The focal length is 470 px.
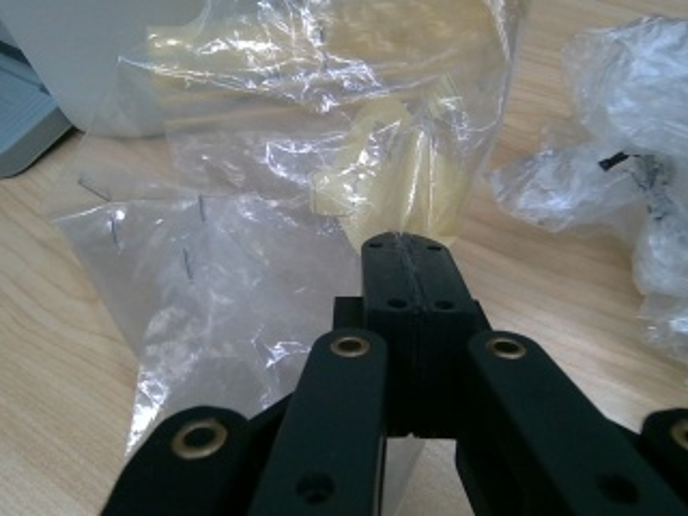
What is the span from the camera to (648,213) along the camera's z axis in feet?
0.432

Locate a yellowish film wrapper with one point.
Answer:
(392,175)

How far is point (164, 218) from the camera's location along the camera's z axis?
168 millimetres

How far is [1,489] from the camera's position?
11.9 cm

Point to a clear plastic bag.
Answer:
(233, 291)

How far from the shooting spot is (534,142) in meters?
0.192

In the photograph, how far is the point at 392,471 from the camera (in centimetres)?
10.9

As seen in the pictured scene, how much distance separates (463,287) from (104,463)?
103mm

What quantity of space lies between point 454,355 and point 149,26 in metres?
0.148

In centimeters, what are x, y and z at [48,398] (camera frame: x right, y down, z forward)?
(-8.2, 3.9, 13.2)

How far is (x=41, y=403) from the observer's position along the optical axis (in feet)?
0.431

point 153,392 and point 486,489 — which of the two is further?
point 153,392

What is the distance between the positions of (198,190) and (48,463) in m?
0.098

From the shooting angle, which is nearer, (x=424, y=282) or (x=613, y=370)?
(x=424, y=282)

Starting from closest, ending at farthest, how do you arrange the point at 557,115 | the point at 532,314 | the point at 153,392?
the point at 153,392
the point at 532,314
the point at 557,115

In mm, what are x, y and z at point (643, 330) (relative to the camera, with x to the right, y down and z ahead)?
(91, 22, 137)

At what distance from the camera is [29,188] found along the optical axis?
0.177 m

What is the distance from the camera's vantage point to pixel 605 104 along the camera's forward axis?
0.125m

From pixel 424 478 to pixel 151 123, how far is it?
0.161 m
